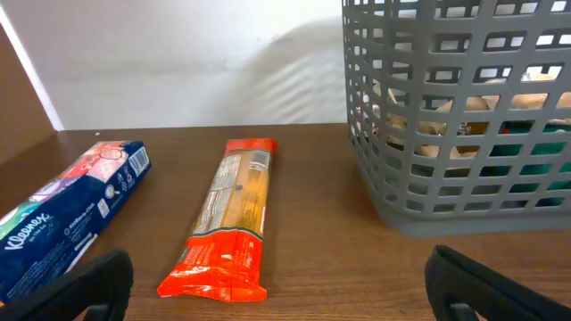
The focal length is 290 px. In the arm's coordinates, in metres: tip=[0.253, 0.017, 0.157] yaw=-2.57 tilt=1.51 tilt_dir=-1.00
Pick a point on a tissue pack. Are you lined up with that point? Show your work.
Tissue pack: pixel (67, 214)
Going straight down, the gripper lands: below the picture
Gap right in the picture ≈ -0.241 m
Gap up in the picture ≈ 0.176 m
Picture right, in the arm's axes = (cos(yaw), sin(yaw)) = (cos(-2.57), sin(-2.57)) = (-0.841, -0.541)
Picture up, in the arm's axes = (-sin(yaw), cos(yaw)) = (0.541, -0.841)
Move = gap right * picture right + gap up * picture up = -0.241 * (-0.841, -0.541) + 0.176 * (0.541, -0.841) = (0.298, -0.018) m
New position = tip + move = (0.253, 0.017) + (0.298, -0.018) = (0.551, -0.001) m
Length of the move = sqrt(0.298^2 + (-0.018)^2) = 0.299 m
Lined up (within 0.02 m)? 0.299 >= 0.02, so no
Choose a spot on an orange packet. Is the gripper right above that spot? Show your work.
Orange packet: pixel (234, 214)
Going straight down, the gripper lands: below the picture
Gap right in the picture ≈ -0.062 m
Gap up in the picture ≈ 0.183 m
Picture right, in the arm's axes = (cos(yaw), sin(yaw)) = (cos(-2.57), sin(-2.57)) = (-0.841, -0.541)
Picture up, in the arm's axes = (-sin(yaw), cos(yaw)) = (0.541, -0.841)
Move = gap right * picture right + gap up * picture up = -0.062 * (-0.841, -0.541) + 0.183 * (0.541, -0.841) = (0.151, -0.120) m
New position = tip + move = (0.253, 0.017) + (0.151, -0.120) = (0.404, -0.103) m
Length of the move = sqrt(0.151^2 + (-0.120)^2) = 0.193 m
Lined up (within 0.02 m)? 0.193 >= 0.02, so no
